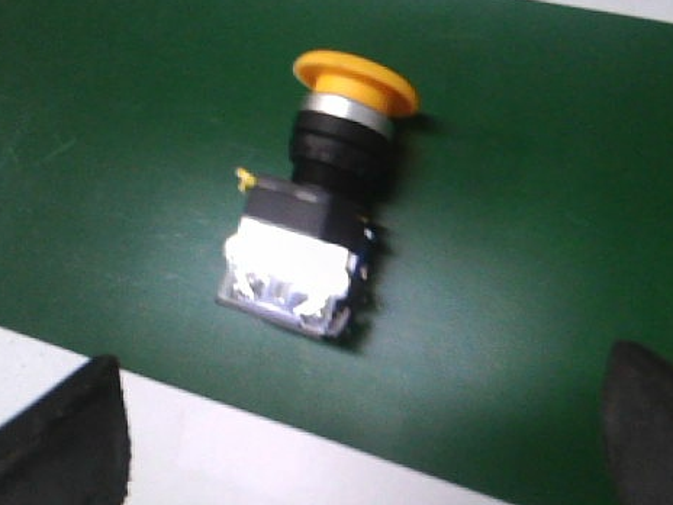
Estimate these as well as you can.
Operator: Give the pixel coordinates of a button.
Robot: (319, 228)
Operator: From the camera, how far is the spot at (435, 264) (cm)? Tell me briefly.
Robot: It's about 21.9 cm away.
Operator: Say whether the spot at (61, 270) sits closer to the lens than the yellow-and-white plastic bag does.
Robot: The camera can't see the yellow-and-white plastic bag from here.
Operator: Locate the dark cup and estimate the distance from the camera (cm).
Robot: I don't see the dark cup anywhere in the frame.
